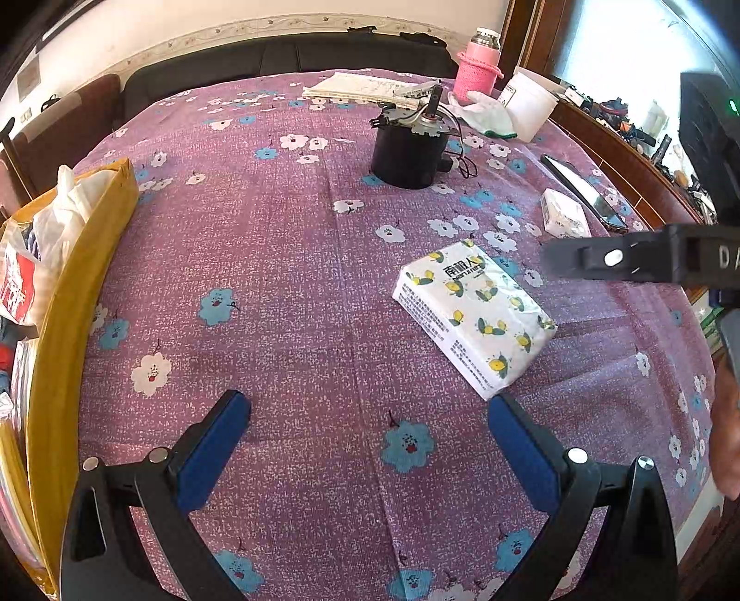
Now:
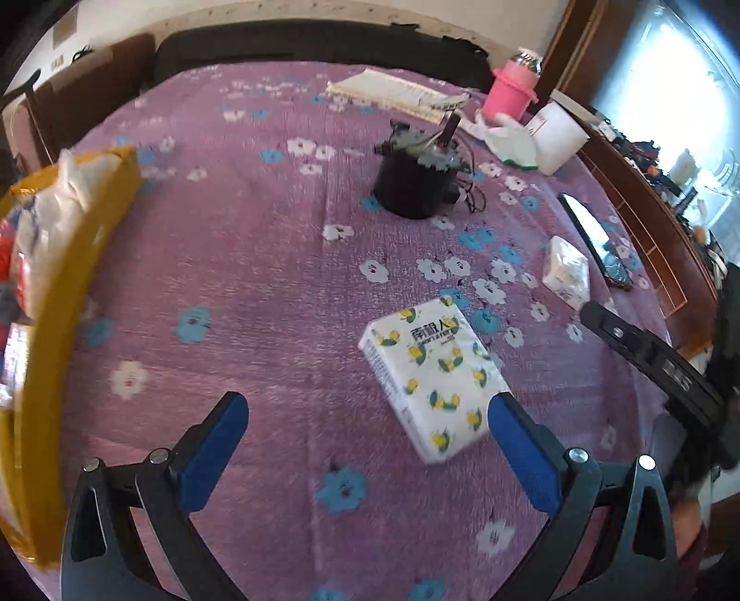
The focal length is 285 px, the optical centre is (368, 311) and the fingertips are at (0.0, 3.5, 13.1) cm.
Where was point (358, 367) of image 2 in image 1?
[396, 319]
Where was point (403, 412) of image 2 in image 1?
[453, 348]
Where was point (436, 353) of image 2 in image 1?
[472, 286]
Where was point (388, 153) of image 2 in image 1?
[384, 125]
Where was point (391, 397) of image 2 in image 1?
[437, 337]
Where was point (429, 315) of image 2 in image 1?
[456, 255]
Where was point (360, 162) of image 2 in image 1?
[353, 147]
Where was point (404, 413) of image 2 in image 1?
[454, 349]
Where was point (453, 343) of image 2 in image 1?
[484, 276]
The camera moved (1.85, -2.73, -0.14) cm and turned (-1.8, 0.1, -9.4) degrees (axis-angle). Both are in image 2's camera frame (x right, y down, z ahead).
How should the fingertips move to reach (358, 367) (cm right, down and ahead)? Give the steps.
In image 1: (396, 319)
Lens distortion: small
With the camera's turn undone = (396, 319) rotated by (1.8, -0.1, 9.4) degrees = (395, 315)
Disparity in y = 315 - 367 = -52 px
Pixels from centre = 315 - 311 = 4 px
Depth = (focal length * move down - pixels from centre * move ahead) / disparity = (285 * (-2.73) - 4 * (-0.14)) / (-52) = (-778.05 - (-0.56)) / (-52) = -777.49 / (-52) = 15.0 cm
Right of the camera = (x - centre x) * depth / focal length = (358 - 368) * 15.0 / 285 = -0.5 cm
Down from the camera = (y - centre y) * depth / focal length = (367 - 311) * 15.0 / 285 = 2.9 cm
Offset = (right, down, depth) - fingertips = (-0.5, 2.9, 15.0) - (0.0, 3.5, 13.1) = (-0.5, -0.6, 1.9) cm
Between the fingers? no
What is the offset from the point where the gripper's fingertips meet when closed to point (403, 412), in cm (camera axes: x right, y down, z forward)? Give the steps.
In image 1: (453, 348)
Lens distortion: small
With the camera's turn undone = (453, 348) rotated by (1.8, -0.1, 9.4) degrees = (446, 352)
Disparity in y = 352 - 412 = -60 px
Pixels from centre = 352 - 311 = 41 px
Depth = (focal length * move down - pixels from centre * move ahead) / disparity = (285 * (-2.73) - 41 * (-0.14)) / (-60) = (-778.05 - (-5.74)) / (-60) = -772.31 / (-60) = 12.9 cm
Right of the camera ≈ 1.7 cm
Down from the camera ≈ 4.8 cm
Offset = (right, down, depth) - fingertips = (1.7, 4.8, 12.9) - (0.0, 3.5, 13.1) = (1.7, 1.3, -0.2) cm
Between the fingers? maybe
